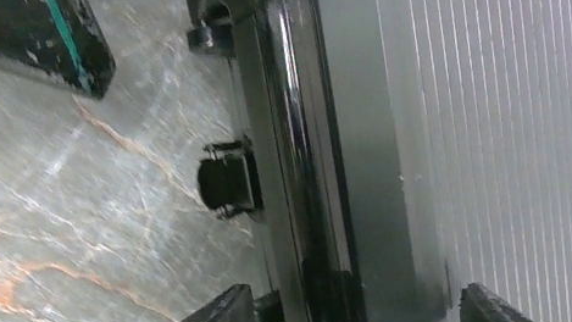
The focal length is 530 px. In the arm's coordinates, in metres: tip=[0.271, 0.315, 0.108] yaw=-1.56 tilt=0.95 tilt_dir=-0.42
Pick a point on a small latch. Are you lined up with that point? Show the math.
Small latch: pixel (229, 186)
Going straight down, the gripper lands at: (356, 292)
Gap right in the image: about -0.028 m
Gap up in the image: about 0.031 m
Image right, in the arm's axes = (cos(yaw), sin(yaw)) = (cos(-1.56), sin(-1.56)) = (0.011, -1.000)
Image up, in the arm's axes = (-sin(yaw), cos(yaw)) = (1.000, 0.011)
Move = gap right * image right + gap up * image up = -0.028 * (0.011, -1.000) + 0.031 * (1.000, 0.011) = (0.031, 0.028) m
Target = tip + move = (0.271, 0.315) + (0.031, 0.028) = (0.302, 0.343) m
Length of the move = sqrt(0.031^2 + 0.028^2) = 0.042 m
Lined up (within 0.02 m)? 0.042 >= 0.02, so no
